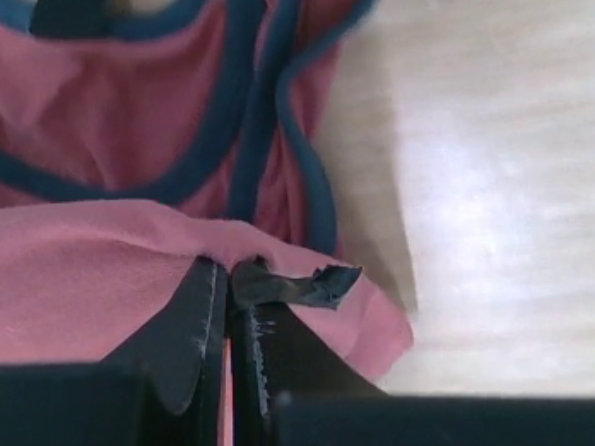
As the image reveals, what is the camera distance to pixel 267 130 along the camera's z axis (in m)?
0.28

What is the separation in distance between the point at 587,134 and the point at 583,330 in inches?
3.31

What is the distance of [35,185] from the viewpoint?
1.076ft

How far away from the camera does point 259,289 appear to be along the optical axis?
114 mm

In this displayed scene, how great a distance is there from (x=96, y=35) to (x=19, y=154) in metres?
0.08

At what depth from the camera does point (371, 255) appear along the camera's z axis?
0.975ft

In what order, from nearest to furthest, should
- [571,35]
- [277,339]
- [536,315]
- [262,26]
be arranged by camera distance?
[277,339]
[571,35]
[262,26]
[536,315]

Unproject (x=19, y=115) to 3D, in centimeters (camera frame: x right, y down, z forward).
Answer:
(-13.5, -5.2, 31.3)

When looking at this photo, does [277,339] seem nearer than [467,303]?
Yes

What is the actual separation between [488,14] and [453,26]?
12mm

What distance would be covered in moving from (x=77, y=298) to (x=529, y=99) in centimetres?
17.7

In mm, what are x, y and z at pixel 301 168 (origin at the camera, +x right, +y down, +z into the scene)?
(1, -23, 280)

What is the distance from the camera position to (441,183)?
27.5cm

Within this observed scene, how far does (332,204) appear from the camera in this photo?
0.28 metres

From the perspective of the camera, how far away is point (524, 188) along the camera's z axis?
268mm

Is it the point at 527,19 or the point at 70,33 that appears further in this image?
the point at 70,33

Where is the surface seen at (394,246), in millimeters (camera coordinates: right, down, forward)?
(41, 10, 293)

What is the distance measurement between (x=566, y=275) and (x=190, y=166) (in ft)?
0.54

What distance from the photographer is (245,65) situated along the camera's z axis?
0.902 feet

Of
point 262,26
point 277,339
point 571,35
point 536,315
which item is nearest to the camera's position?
point 277,339

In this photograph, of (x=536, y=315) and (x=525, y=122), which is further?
(x=536, y=315)

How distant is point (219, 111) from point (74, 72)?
71 mm

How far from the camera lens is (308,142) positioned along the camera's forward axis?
10.93 inches
